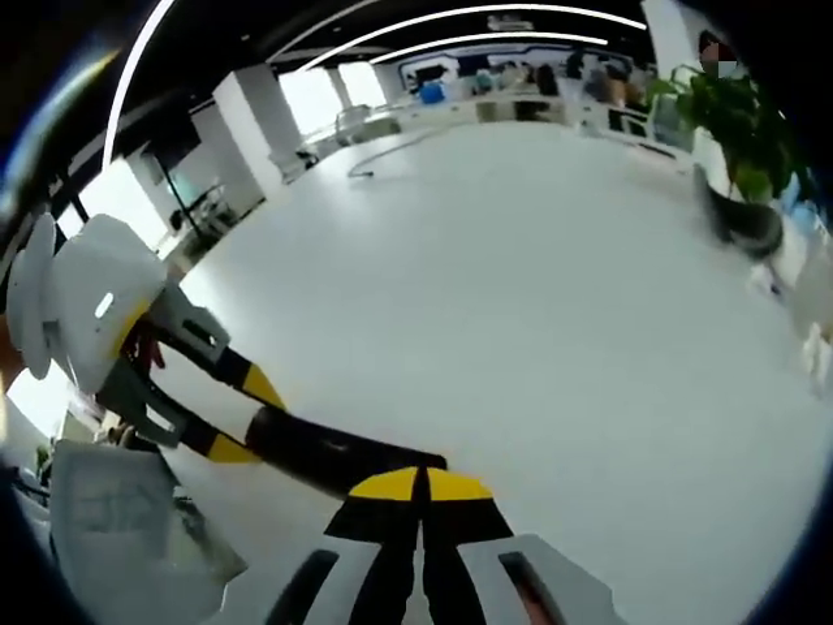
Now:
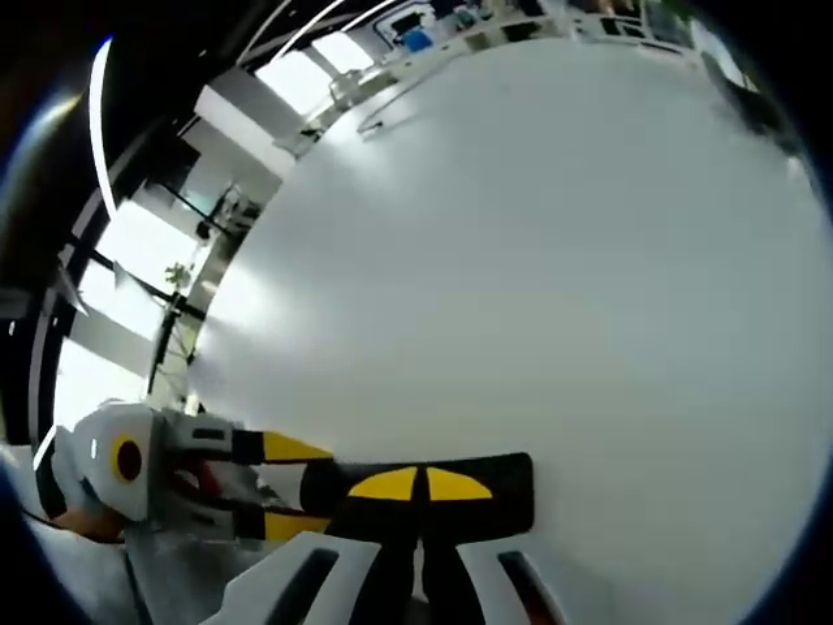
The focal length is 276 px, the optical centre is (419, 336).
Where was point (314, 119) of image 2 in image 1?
[312, 143]
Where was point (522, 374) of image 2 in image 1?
[454, 453]
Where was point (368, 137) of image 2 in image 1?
[356, 184]
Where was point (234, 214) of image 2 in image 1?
[210, 214]
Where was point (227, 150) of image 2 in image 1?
[225, 146]
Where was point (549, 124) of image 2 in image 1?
[529, 216]
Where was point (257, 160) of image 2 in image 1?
[247, 167]
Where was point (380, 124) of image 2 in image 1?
[371, 174]
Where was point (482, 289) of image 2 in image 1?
[430, 369]
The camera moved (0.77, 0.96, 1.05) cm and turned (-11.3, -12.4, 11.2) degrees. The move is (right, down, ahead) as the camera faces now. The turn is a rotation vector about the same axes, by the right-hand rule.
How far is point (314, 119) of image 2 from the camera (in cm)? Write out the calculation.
Match in image 1: (312, 143)
Lens distortion: too large to triangulate
Depth by eye ≈ 242.1 cm
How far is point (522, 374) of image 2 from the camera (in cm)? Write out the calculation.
Match in image 1: (454, 453)
Lens distortion: too large to triangulate
Depth by eye ≈ 13.2 cm
